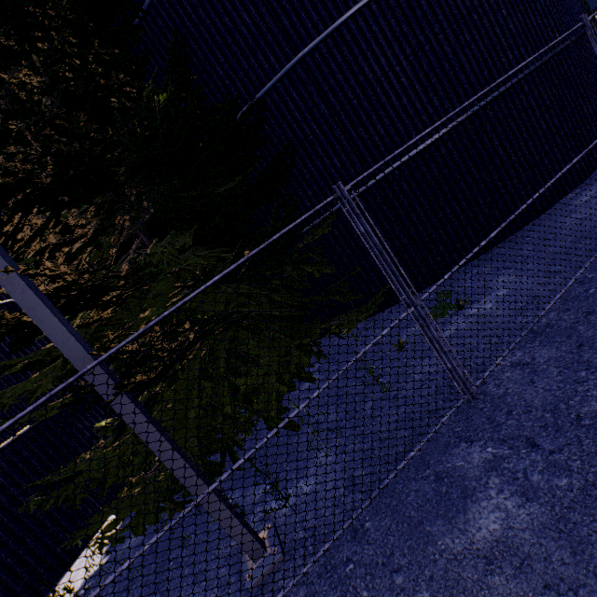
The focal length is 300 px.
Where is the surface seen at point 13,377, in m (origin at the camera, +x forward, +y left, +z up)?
(7.35, 7.02, -1.94)

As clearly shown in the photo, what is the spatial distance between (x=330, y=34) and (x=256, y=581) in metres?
9.40

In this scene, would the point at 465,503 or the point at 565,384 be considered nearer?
the point at 465,503

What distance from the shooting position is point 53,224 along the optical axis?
14.2 ft

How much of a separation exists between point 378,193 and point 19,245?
7.32 meters

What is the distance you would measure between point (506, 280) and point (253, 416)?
551cm

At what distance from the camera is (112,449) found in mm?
4227

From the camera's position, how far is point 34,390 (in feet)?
15.9

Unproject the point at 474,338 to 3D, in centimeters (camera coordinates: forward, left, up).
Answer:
(482, -284, -64)

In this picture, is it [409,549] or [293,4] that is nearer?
[409,549]

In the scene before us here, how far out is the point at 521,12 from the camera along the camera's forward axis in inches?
266

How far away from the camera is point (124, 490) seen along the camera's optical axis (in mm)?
4344

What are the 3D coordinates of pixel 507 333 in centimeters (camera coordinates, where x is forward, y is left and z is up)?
(445, -312, -52)

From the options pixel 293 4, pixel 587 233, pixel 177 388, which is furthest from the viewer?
pixel 293 4

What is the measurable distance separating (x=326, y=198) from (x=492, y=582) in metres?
6.94

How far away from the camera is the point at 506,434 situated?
10.4 ft

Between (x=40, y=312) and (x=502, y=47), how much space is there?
9841mm

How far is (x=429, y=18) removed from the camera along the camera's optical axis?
633 centimetres

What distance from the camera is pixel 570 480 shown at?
251 cm

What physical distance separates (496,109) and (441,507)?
7.99 metres

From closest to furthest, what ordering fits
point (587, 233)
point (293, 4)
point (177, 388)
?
point (177, 388), point (587, 233), point (293, 4)

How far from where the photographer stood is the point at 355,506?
3535mm

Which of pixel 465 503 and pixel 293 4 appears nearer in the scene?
pixel 465 503
